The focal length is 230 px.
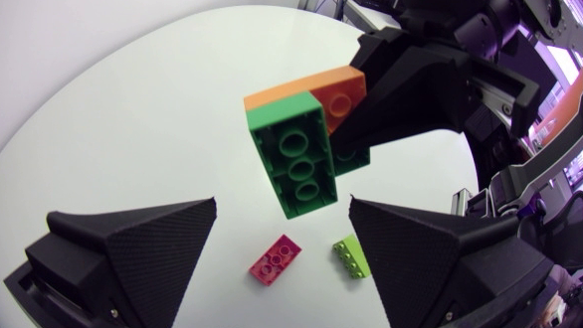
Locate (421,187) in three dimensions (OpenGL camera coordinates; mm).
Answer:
(259, -51, -397)

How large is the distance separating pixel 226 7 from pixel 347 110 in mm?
748

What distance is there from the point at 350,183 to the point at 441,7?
30.4cm

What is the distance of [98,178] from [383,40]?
39.4cm

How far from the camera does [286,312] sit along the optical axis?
241 millimetres

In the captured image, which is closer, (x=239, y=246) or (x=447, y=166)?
(x=239, y=246)

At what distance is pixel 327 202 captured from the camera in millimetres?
129

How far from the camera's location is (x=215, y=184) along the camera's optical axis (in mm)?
307

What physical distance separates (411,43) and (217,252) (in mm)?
295

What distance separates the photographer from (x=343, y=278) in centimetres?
28.0

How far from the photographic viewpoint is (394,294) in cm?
7.2

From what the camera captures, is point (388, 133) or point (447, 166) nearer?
point (388, 133)

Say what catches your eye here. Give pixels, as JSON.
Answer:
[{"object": "green brick", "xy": [296, 162]}]

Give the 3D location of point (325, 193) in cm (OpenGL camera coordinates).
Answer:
(2.0, -1.7, -12.9)

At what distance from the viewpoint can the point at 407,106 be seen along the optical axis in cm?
10.9

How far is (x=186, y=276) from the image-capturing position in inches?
3.08

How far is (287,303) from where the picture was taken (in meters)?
0.248

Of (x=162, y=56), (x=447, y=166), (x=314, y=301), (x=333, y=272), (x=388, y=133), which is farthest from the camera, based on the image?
(x=447, y=166)
